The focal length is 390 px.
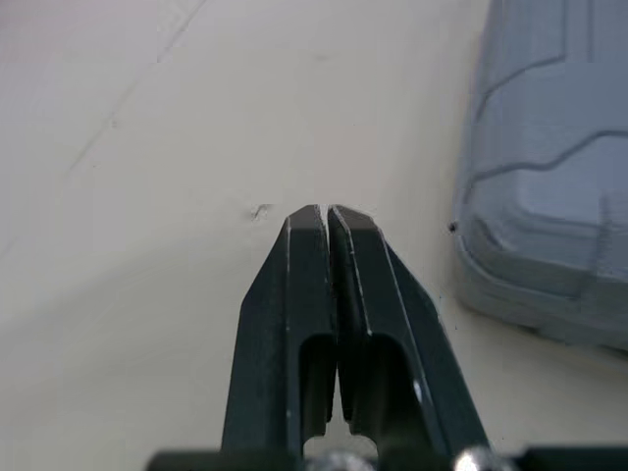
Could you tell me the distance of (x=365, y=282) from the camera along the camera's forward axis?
0.065 metres

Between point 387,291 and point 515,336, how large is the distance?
0.209ft

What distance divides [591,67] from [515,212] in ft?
0.186

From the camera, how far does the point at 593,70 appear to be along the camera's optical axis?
0.342 ft

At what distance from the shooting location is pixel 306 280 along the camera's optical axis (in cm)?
6.5

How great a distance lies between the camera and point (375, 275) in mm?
66

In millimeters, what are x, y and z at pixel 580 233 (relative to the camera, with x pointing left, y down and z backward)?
(-56, 0, -80)

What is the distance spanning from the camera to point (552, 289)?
0.088 meters

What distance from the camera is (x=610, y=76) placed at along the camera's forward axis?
102 mm

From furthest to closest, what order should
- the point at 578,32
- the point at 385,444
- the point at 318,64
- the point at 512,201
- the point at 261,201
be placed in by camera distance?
the point at 318,64
the point at 261,201
the point at 578,32
the point at 512,201
the point at 385,444

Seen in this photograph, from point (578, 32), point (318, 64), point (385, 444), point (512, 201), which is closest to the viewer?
point (385, 444)

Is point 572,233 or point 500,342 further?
point 500,342

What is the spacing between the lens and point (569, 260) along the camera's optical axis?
81 mm

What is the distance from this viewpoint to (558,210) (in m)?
0.082

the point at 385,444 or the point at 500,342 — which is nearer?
the point at 385,444

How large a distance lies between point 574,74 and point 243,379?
117 millimetres

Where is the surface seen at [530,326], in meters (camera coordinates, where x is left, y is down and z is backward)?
(-0.059, 0.025, -0.102)

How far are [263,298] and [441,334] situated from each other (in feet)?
0.097

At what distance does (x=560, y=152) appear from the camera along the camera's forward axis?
9.1cm

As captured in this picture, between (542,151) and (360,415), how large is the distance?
7.5cm

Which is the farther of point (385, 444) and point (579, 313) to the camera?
point (579, 313)

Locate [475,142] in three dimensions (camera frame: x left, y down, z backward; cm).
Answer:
(-4.8, -2.7, -11.2)

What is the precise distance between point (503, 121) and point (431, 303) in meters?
0.066
